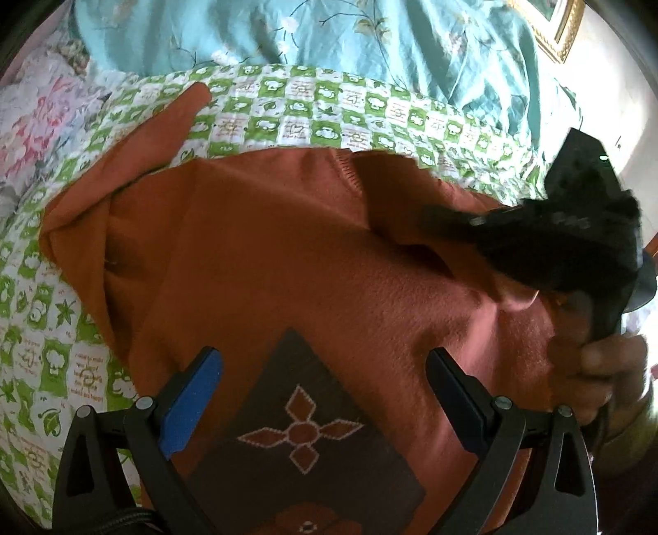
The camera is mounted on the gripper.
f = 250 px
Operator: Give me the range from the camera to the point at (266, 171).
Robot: about 9.2 inches
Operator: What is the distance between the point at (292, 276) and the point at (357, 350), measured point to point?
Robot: about 2.6 inches
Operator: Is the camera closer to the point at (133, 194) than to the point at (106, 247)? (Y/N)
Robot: N
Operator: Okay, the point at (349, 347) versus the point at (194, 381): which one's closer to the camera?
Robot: the point at (194, 381)
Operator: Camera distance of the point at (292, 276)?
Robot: about 6.9 inches
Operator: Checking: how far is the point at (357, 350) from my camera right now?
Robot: about 6.4 inches
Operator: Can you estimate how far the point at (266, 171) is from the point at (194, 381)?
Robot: about 8.3 inches
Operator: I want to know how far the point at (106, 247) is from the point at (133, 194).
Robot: about 2.5 inches
